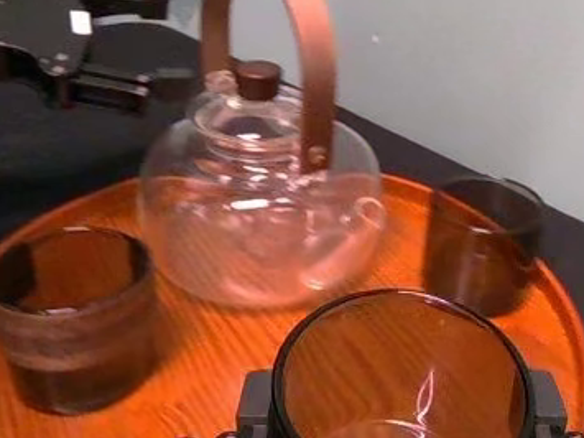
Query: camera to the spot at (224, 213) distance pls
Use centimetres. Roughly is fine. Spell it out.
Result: Thirty-five centimetres
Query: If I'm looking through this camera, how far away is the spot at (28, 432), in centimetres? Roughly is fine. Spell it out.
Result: Thirty centimetres
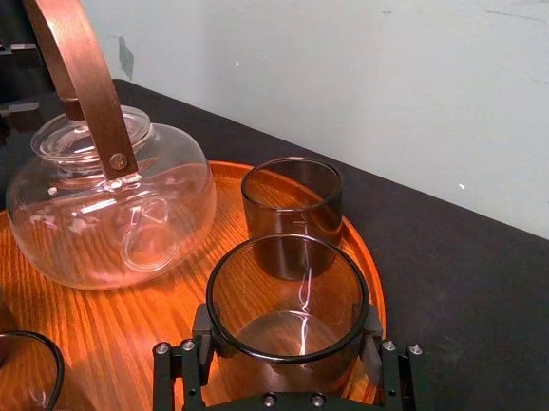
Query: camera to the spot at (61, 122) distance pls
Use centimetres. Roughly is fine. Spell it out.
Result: Twenty-six centimetres
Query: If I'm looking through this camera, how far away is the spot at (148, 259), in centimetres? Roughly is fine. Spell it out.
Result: Twenty-five centimetres
